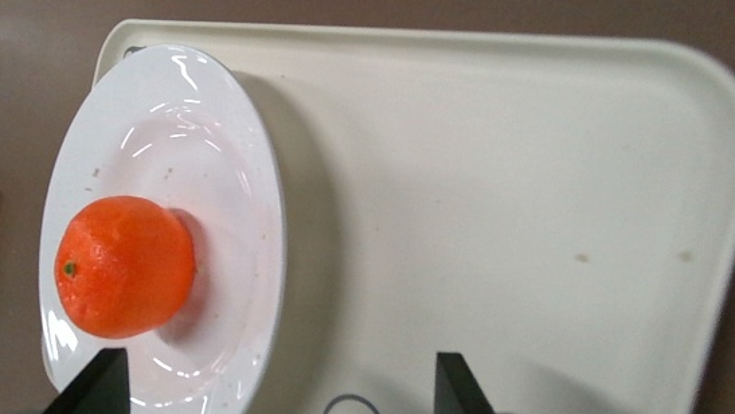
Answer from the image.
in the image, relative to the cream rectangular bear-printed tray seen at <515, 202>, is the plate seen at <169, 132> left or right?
left
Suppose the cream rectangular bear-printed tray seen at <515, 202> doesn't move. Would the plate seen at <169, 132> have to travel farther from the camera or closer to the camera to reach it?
closer
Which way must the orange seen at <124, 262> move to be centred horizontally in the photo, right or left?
right
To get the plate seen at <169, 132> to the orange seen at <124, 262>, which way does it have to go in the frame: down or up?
down
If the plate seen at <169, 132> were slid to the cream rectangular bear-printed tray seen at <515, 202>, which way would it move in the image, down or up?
down
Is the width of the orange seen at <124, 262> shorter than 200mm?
yes
